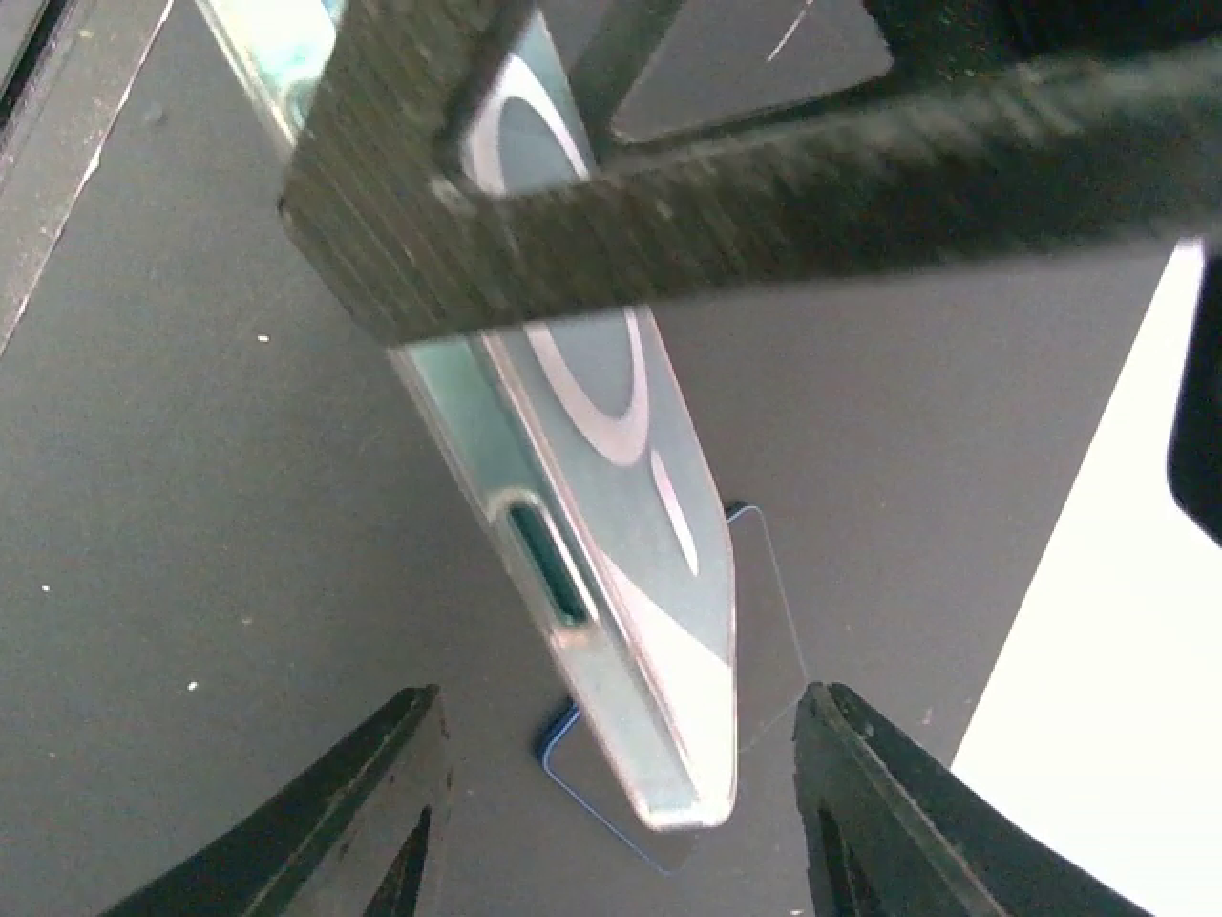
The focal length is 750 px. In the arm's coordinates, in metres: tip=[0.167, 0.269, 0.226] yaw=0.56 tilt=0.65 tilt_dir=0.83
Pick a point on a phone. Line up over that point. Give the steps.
Phone: pixel (558, 419)
Where the gripper would land: (625, 721)
Error right in the picture ~ -0.009 m
Error up in the picture ~ 0.041 m
Picture right, in the arm's axes = (cos(yaw), sin(yaw)) = (cos(0.56), sin(0.56)) = (0.847, 0.531)
Picture up, in the arm's axes = (-sin(yaw), cos(yaw)) = (-0.531, 0.847)
Move = error right * picture right + error up * picture up = -0.009 * (0.847, 0.531) + 0.041 * (-0.531, 0.847) = (-0.029, 0.030) m
Goal = tip + move = (0.167, 0.269) + (-0.029, 0.030) = (0.138, 0.299) m
Length of the move = sqrt((-0.029)**2 + 0.030**2) = 0.042 m
Already lined up (within 0.02 m)? 0.042 >= 0.02, so no
